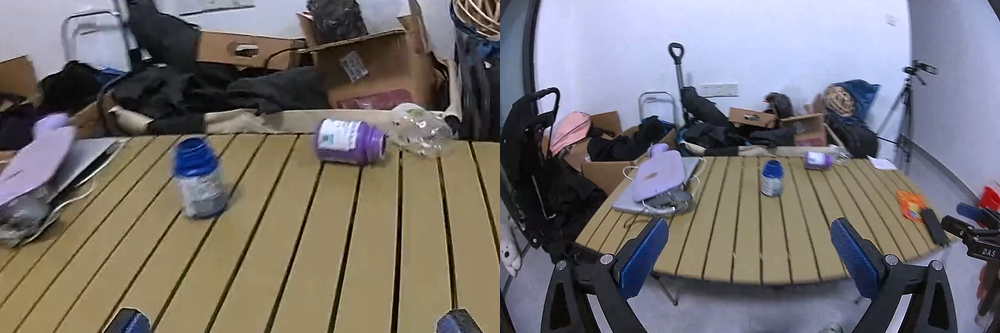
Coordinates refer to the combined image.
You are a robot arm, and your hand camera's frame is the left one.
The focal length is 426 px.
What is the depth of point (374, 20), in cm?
101.7
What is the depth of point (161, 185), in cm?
64.6
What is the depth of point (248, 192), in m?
0.603
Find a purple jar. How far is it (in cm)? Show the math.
Location: (350, 142)
Endpoints: (314, 140), (384, 144)
Span in the image = √((384 − 314)² + (144 − 140)²) = 70 px
True span ≈ 10.2 cm
Distance from the camera = focal length × true span / span in the image = 426 × 10.2 / 70 = 62.1 cm
